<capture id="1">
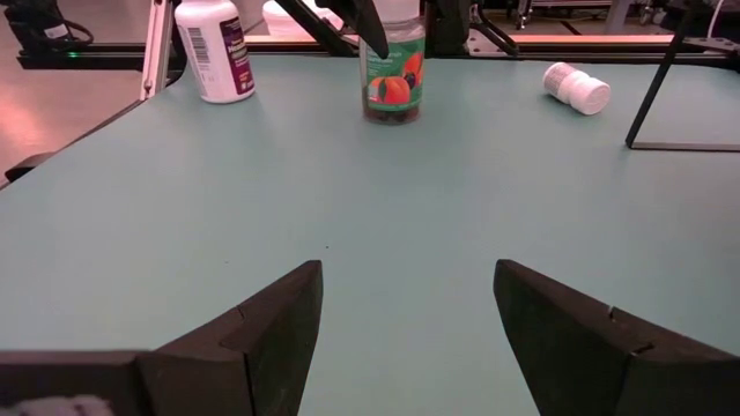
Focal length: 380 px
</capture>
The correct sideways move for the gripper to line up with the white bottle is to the left.
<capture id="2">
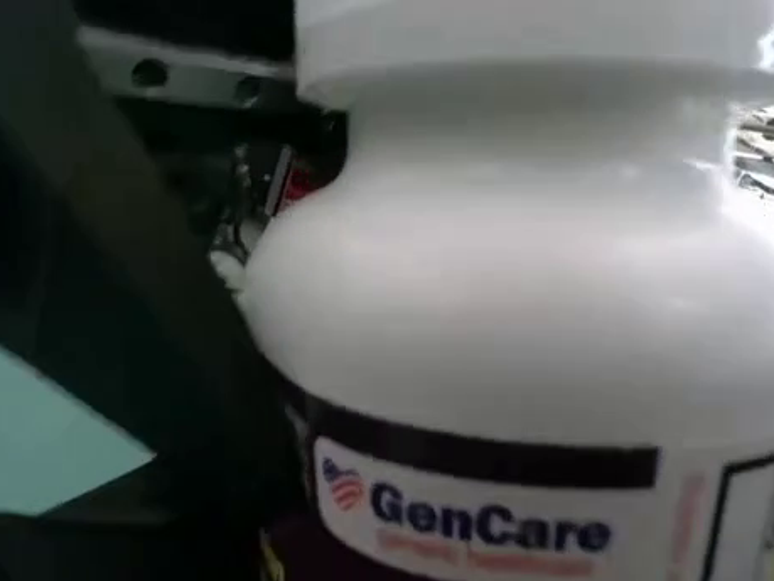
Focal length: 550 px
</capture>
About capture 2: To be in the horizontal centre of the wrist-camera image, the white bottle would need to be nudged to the left.
